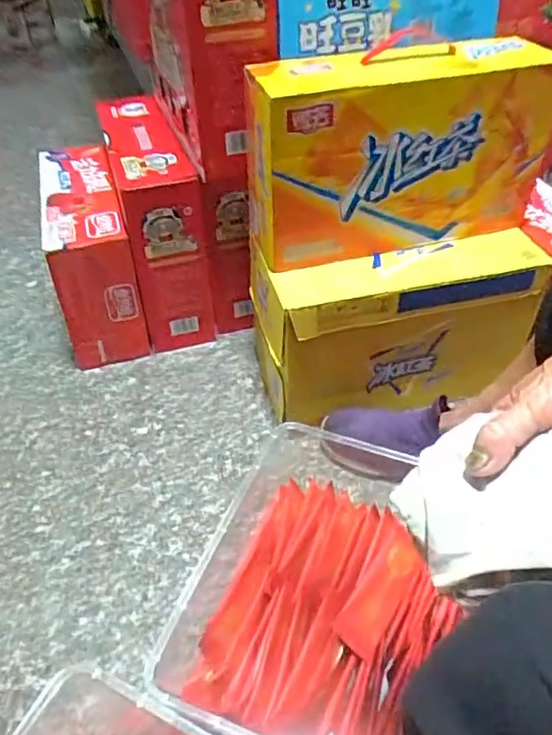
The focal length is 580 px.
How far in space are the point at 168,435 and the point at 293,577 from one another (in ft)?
1.10

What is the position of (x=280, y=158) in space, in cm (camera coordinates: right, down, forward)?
(0.5, -22.5, 61.9)

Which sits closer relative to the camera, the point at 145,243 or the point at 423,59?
the point at 423,59

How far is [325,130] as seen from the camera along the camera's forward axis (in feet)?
2.02

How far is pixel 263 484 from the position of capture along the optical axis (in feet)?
2.49

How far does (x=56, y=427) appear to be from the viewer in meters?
0.87

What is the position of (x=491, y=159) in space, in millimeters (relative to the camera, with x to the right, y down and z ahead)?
(262, -253, 700)

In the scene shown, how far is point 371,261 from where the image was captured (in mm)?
744

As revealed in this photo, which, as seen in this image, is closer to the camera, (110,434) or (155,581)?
(155,581)

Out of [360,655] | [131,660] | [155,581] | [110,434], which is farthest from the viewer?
[110,434]

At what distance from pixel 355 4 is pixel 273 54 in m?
0.13

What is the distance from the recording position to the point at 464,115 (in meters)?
0.65

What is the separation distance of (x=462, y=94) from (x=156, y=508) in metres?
0.62

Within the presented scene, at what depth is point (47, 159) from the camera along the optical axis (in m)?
1.07

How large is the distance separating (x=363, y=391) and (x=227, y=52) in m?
0.47

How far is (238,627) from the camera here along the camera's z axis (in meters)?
0.54

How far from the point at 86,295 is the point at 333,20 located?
0.51 metres

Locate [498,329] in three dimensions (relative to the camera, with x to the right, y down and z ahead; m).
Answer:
(0.300, -0.051, 0.777)

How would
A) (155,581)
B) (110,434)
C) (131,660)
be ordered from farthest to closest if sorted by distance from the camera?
(110,434)
(155,581)
(131,660)

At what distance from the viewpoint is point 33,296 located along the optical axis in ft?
3.76

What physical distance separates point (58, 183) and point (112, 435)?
0.45 meters

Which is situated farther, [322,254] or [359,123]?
[322,254]

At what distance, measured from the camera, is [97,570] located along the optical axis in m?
0.69
